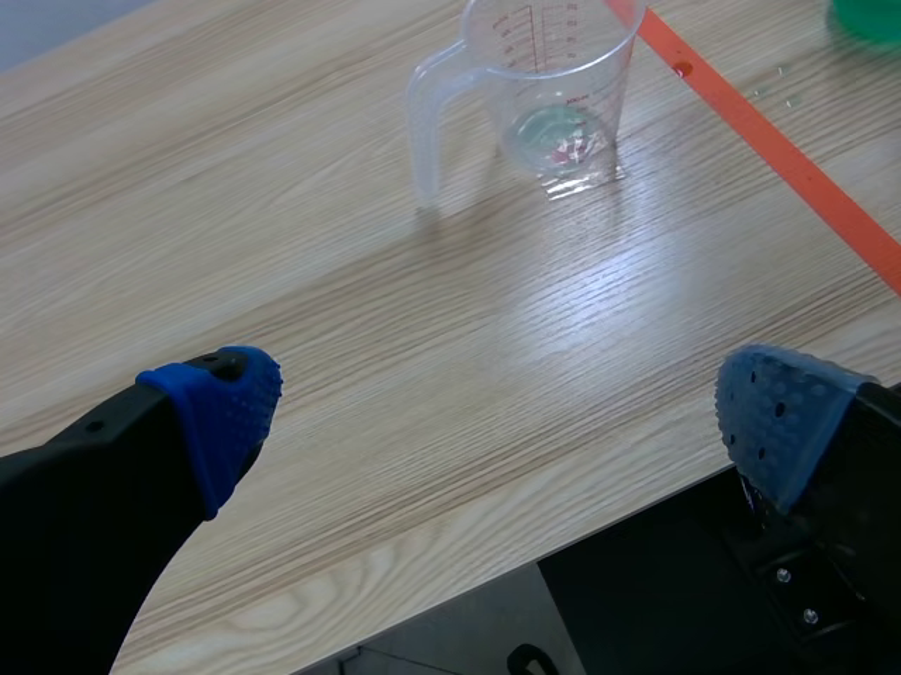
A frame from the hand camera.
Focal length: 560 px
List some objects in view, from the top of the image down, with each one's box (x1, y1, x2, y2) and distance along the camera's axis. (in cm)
clear plastic measuring cup: [408, 0, 645, 204], 25.6 cm
orange tape strip: [639, 10, 901, 295], 28.1 cm

